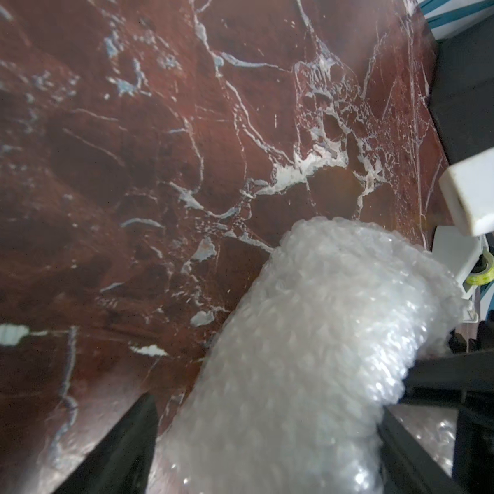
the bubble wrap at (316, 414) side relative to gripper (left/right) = right
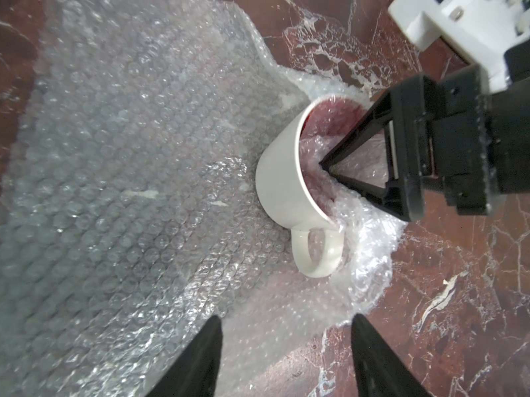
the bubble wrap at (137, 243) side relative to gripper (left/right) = left
